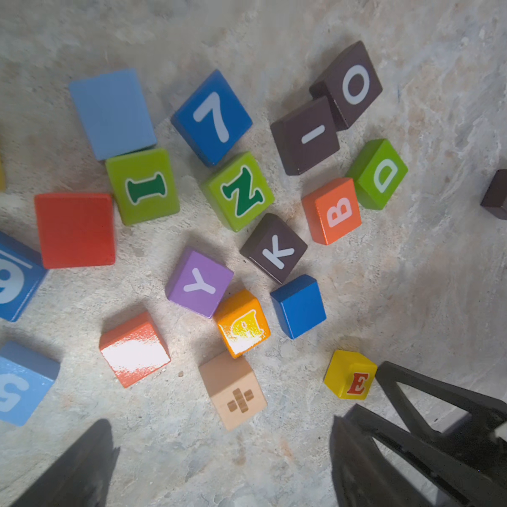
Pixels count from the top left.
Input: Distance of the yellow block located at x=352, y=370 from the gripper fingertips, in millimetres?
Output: About 154 millimetres straight-line.
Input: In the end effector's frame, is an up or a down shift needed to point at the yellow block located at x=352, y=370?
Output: It's down in the gripper's frame.
